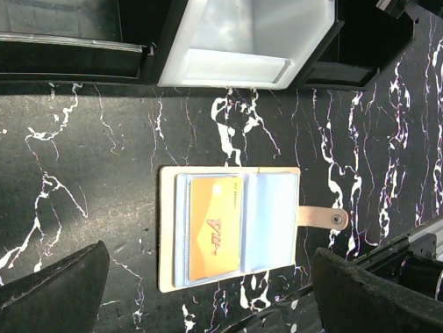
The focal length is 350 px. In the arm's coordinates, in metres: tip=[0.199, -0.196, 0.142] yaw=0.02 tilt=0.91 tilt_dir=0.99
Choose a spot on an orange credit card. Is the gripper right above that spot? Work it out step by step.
Orange credit card: pixel (214, 229)
Going straight down, the gripper lands at: (108, 212)
Error right in the picture ~ 0.088 m
Error up in the picture ~ -0.021 m
Picture right, in the arm's axes = (cos(yaw), sin(yaw)) = (cos(0.02), sin(0.02)) = (1.000, 0.020)
Picture up, in the arm's axes = (-sin(yaw), cos(yaw)) = (-0.020, 1.000)
Move = error right * picture right + error up * picture up = 0.088 * (1.000, 0.020) + (-0.021) * (-0.020, 1.000) = (0.088, -0.019) m
Target = tip + move = (0.199, -0.196) + (0.088, -0.019) = (0.287, -0.215) m
Distance to move = sqrt(0.088**2 + (-0.019)**2) = 0.090 m
Lined up (within 0.02 m)? 0.090 >= 0.02, so no
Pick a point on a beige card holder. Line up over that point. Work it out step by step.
Beige card holder: pixel (167, 233)
Going straight down, the gripper lands at: (108, 212)
Error right in the picture ~ 0.046 m
Error up in the picture ~ -0.021 m
Picture right, in the arm's axes = (cos(yaw), sin(yaw)) = (cos(0.02), sin(0.02)) = (1.000, 0.020)
Picture up, in the arm's axes = (-sin(yaw), cos(yaw)) = (-0.020, 1.000)
Move = error right * picture right + error up * picture up = 0.046 * (1.000, 0.020) + (-0.021) * (-0.020, 1.000) = (0.046, -0.020) m
Target = tip + move = (0.199, -0.196) + (0.046, -0.020) = (0.245, -0.216) m
Distance to move = sqrt(0.046**2 + (-0.020)**2) = 0.050 m
Lined up before the move (within 0.02 m)? 0.050 >= 0.02, so no
